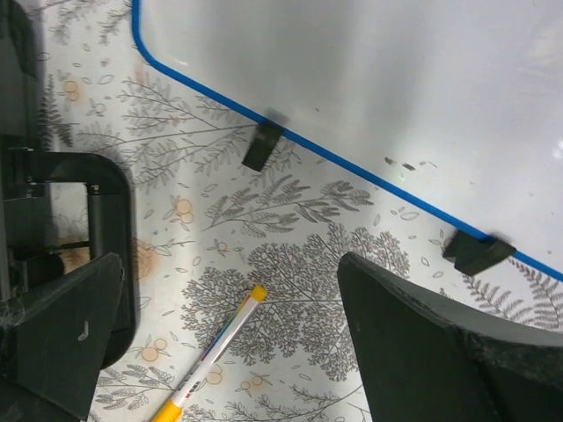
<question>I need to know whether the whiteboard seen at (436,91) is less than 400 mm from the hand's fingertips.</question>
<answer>yes</answer>
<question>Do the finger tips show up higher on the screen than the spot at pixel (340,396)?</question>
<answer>yes</answer>
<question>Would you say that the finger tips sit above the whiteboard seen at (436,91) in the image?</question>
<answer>no</answer>
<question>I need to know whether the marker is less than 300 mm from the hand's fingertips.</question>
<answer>yes</answer>
